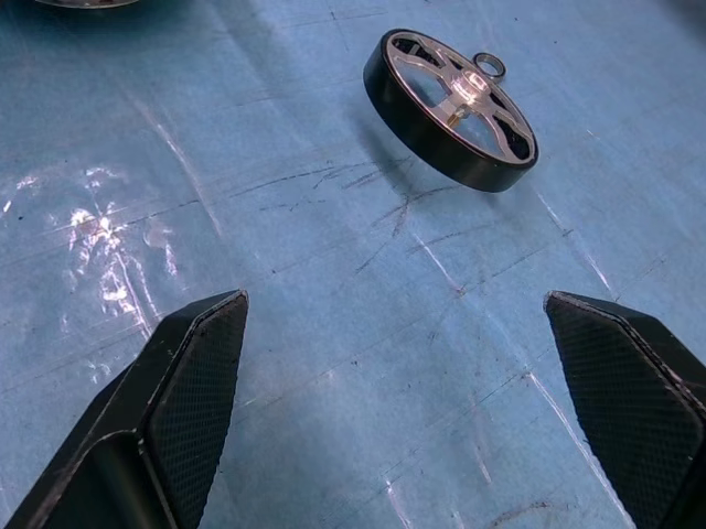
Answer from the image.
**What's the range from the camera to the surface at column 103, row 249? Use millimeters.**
136 mm.

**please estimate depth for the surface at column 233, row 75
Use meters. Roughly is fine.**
0.19 m.

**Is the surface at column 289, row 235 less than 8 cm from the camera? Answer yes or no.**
No.

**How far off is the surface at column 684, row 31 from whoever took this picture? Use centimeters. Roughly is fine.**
33 cm.

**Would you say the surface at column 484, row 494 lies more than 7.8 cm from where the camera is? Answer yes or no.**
Yes.

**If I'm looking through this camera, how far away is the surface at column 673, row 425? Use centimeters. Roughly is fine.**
6 cm.

